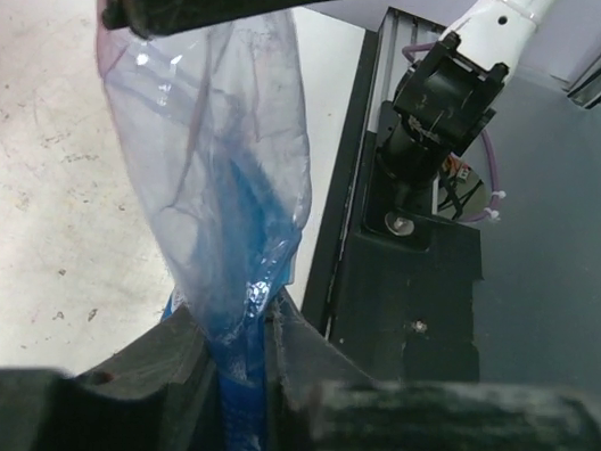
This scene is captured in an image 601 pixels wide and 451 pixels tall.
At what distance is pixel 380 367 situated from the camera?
0.405 m

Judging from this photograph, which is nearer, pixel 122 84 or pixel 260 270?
pixel 122 84

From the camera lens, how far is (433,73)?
0.420 metres

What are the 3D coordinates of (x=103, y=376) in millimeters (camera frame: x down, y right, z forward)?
(23, -30, 71)

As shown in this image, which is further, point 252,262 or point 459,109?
point 459,109

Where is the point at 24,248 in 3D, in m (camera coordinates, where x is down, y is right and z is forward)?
(0.019, -0.222, 0.378)

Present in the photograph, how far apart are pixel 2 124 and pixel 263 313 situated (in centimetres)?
44.0

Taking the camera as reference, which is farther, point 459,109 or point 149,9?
point 459,109

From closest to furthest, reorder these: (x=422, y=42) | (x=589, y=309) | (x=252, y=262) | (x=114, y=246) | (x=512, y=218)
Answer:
(x=252, y=262) → (x=114, y=246) → (x=589, y=309) → (x=512, y=218) → (x=422, y=42)

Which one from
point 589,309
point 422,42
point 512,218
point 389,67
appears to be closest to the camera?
point 589,309

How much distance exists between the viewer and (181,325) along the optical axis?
100 mm

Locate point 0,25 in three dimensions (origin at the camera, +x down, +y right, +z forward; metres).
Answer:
(-0.217, -0.325, 0.508)

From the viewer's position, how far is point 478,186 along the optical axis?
0.562m

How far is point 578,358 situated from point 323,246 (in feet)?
0.853

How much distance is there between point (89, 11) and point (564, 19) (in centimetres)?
62.4

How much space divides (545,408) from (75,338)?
37.5cm

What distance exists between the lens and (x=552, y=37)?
2.365 ft

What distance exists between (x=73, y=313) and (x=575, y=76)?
748 mm

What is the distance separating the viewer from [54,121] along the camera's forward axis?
456mm

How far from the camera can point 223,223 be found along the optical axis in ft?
0.322

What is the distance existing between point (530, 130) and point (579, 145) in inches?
2.84

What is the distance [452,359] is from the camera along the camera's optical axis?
1.405ft

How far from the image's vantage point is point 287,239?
11.4 centimetres
